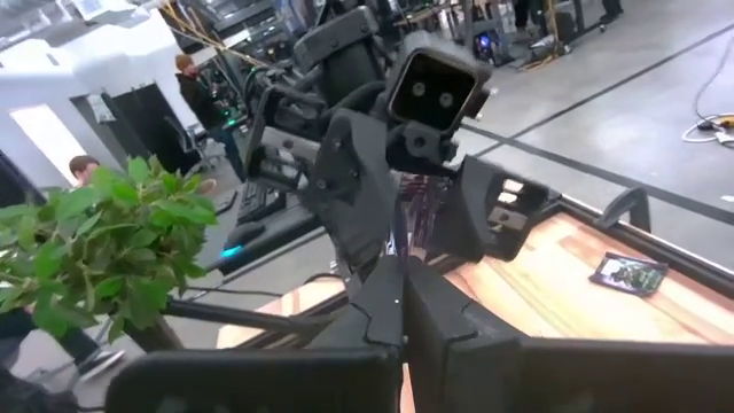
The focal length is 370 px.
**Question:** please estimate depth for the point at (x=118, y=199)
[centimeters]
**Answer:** 40.0

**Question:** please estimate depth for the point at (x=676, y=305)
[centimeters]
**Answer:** 45.6

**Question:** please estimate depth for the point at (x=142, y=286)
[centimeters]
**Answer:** 40.6

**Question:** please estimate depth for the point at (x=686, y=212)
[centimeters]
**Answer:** 165.7

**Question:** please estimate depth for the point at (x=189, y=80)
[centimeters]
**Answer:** 402.1

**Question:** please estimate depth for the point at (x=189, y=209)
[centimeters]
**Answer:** 43.4

